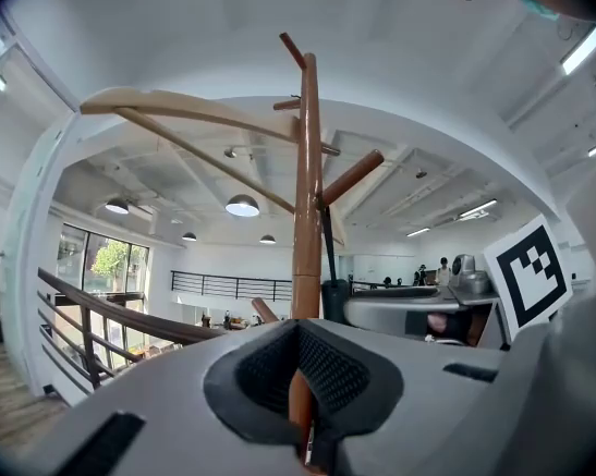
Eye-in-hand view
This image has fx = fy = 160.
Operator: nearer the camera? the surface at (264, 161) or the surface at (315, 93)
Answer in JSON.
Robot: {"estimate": "surface at (315, 93)"}
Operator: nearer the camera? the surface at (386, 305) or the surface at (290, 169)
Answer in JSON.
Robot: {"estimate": "surface at (386, 305)"}
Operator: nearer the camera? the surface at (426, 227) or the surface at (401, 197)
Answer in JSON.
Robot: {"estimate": "surface at (401, 197)"}
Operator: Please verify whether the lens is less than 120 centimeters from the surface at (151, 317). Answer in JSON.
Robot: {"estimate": true}
